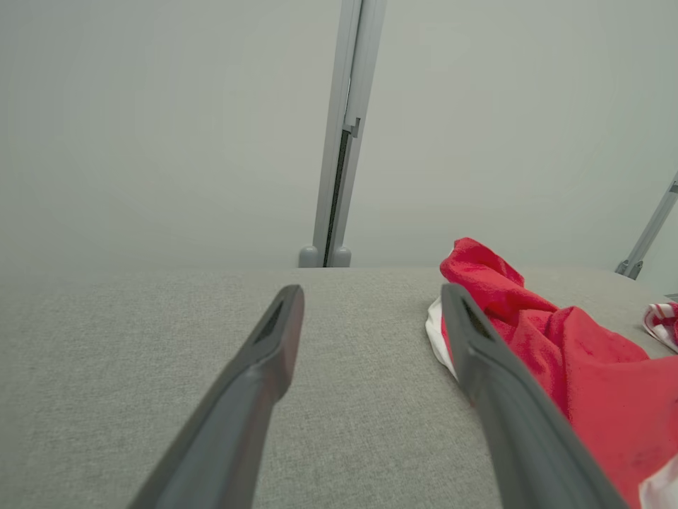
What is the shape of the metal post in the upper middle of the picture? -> Long, narrow and straight
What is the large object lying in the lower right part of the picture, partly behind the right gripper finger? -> A crumpled red and white cloth
The spot at (x=328, y=238) closer than 100 centimetres to the lens? (Y/N) -> Y
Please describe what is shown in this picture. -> Two dark gripper fingers extend over a grey fabric-like surface on which a crumpled red and white cloth lies to the right, with a patterned red and white cloth at the right edge and a pale wall or panel with a metal post behind.
